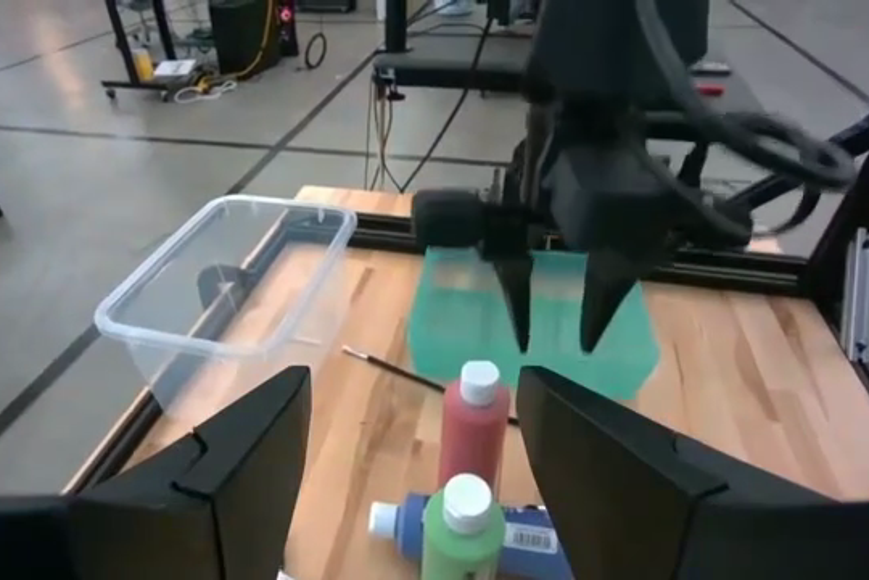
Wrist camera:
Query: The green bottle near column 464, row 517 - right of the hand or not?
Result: yes
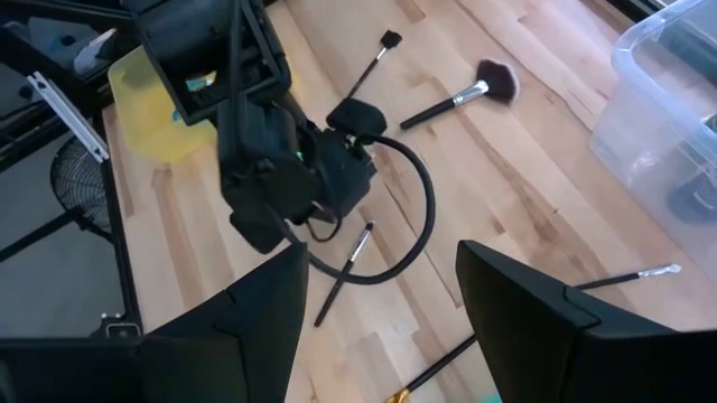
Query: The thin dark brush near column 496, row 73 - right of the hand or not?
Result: yes
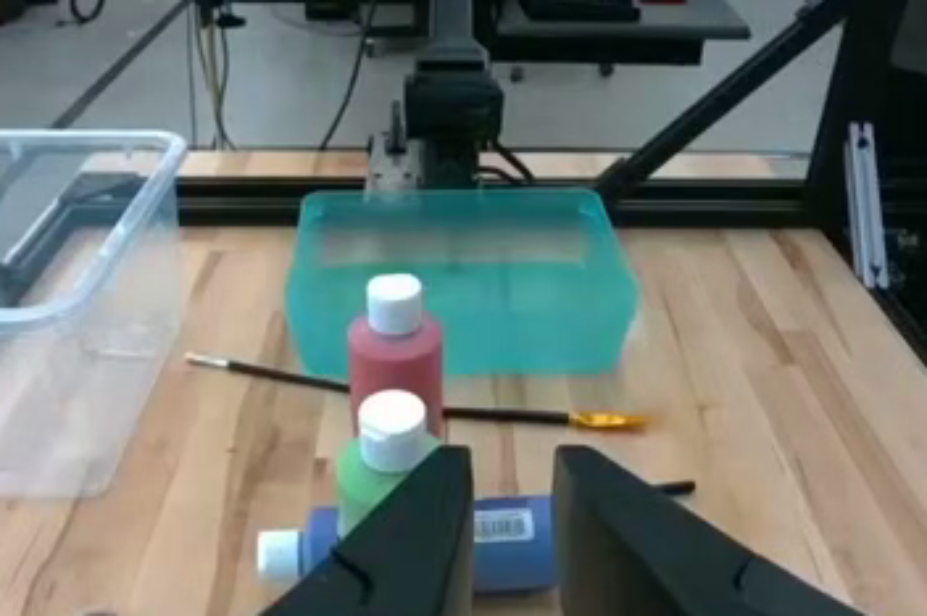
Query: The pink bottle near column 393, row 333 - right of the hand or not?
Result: no
